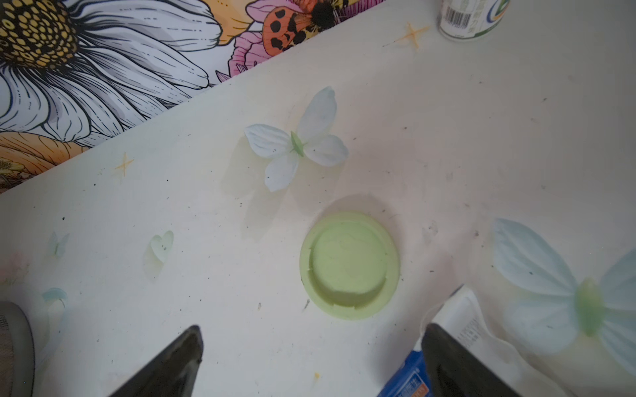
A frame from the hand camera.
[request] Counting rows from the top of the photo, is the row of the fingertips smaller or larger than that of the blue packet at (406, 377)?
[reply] smaller
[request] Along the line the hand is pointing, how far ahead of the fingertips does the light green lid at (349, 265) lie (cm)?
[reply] 8.5 cm
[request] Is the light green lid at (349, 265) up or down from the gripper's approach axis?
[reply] down
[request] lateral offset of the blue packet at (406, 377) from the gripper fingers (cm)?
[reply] 5.9 cm to the right
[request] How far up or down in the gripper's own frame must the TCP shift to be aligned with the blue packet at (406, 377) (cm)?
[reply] 6.4 cm down
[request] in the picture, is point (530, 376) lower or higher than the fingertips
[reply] lower
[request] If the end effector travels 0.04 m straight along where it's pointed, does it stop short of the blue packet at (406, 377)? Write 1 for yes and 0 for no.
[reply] 0
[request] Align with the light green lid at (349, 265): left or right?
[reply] right
